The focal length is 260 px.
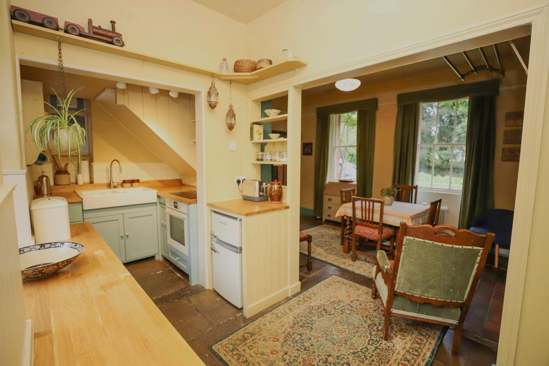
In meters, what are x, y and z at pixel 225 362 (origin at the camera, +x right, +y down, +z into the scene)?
(-0.33, 1.21, 1.73)

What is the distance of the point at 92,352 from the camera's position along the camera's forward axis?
83cm

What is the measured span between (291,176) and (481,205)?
10.4 feet

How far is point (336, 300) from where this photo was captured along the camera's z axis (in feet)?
8.11

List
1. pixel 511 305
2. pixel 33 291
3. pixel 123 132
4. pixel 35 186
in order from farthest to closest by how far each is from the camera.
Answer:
pixel 123 132 > pixel 35 186 > pixel 511 305 > pixel 33 291

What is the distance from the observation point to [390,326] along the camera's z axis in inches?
83.1

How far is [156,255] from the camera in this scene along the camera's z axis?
3420 millimetres

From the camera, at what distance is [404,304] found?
6.14 feet

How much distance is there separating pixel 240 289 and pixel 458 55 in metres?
3.93

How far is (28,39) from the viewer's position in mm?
1675

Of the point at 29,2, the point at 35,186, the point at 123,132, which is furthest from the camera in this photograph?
the point at 123,132

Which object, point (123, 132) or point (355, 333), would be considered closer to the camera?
point (355, 333)

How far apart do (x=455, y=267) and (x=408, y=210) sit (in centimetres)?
180

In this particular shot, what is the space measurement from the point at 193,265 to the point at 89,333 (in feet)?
6.24

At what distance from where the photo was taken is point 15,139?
4.83ft

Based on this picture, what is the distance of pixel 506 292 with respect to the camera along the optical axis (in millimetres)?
1426

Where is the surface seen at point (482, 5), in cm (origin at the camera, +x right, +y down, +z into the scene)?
(112, -96, 138)

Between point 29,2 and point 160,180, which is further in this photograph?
point 160,180

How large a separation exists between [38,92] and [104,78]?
830 mm

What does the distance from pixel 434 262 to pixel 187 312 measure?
202 centimetres

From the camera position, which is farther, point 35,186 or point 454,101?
point 454,101

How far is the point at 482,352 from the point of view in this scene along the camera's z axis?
1850mm

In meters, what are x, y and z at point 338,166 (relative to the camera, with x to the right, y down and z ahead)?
(1.44, -0.36, 5.77)
